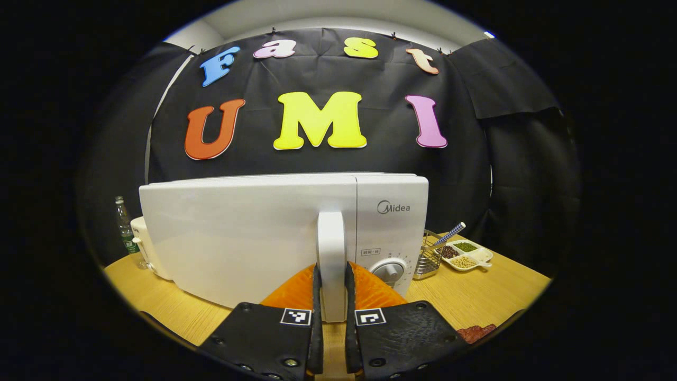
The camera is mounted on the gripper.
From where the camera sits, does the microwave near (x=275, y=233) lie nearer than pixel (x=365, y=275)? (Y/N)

N

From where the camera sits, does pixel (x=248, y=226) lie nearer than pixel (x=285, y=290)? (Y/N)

N

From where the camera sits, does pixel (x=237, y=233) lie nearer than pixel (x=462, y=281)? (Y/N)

Y

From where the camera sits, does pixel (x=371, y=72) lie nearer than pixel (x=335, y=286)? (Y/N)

N

